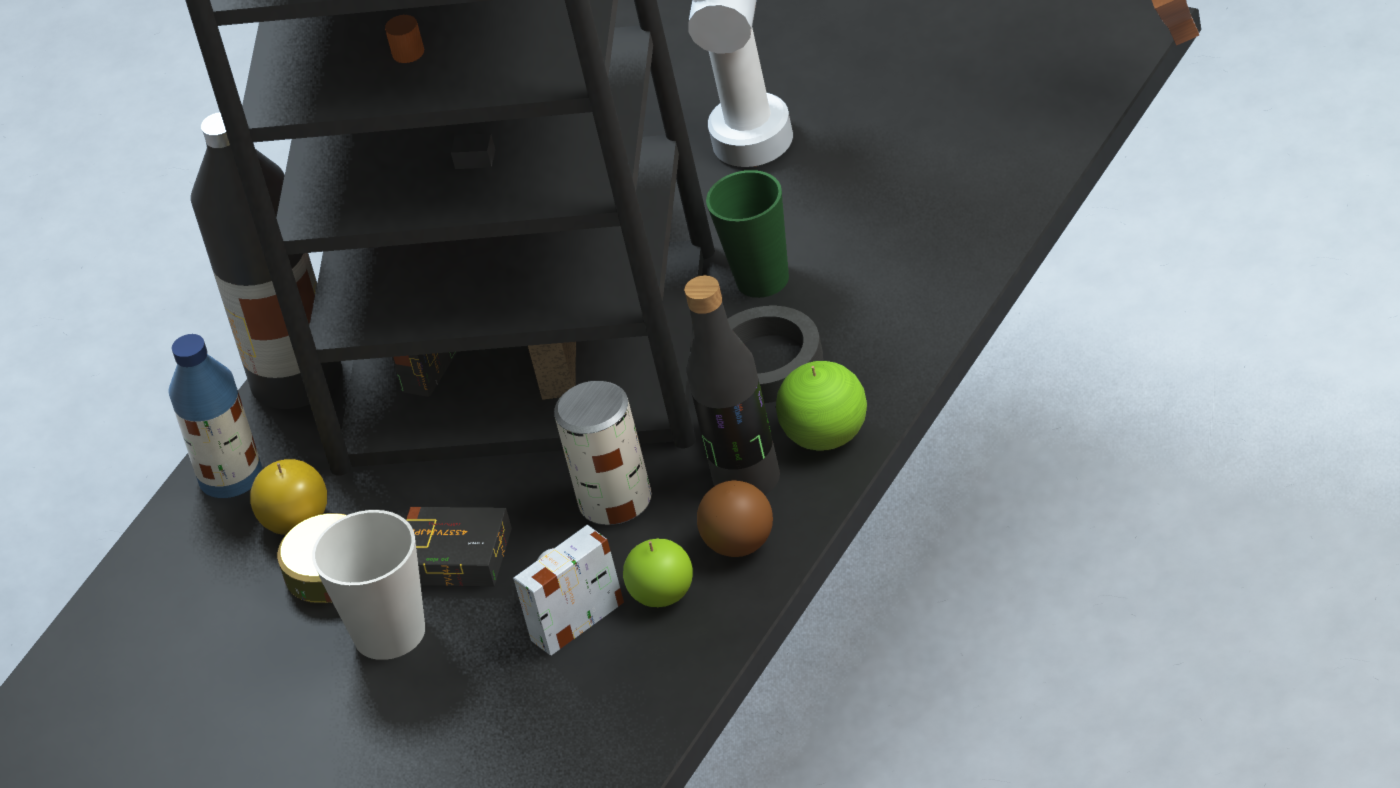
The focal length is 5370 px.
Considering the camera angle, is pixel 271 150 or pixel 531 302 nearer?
pixel 531 302

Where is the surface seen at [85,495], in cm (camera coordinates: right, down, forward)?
(-68.3, 11.3, 596.6)

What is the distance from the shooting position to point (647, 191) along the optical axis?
4866 millimetres

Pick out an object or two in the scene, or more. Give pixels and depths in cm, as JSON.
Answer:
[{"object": "box", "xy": [459, 544], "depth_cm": 474.6}]

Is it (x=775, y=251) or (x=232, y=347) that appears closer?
(x=775, y=251)

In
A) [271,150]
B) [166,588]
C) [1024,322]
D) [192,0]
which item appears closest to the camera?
[192,0]

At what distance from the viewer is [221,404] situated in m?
4.815

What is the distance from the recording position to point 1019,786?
5.402 m

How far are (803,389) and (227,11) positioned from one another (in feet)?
2.054

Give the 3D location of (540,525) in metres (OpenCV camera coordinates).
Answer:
(-0.142, 0.117, 4.786)

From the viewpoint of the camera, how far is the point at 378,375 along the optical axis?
16.229ft

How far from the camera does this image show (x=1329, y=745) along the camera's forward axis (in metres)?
5.368

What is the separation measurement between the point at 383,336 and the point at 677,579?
0.363m

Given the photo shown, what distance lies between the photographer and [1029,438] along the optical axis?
18.920 feet

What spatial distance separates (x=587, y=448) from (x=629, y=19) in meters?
0.723

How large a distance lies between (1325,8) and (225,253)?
1816 mm

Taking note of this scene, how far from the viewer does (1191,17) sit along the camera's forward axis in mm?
4909

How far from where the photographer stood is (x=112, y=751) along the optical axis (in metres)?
4.673
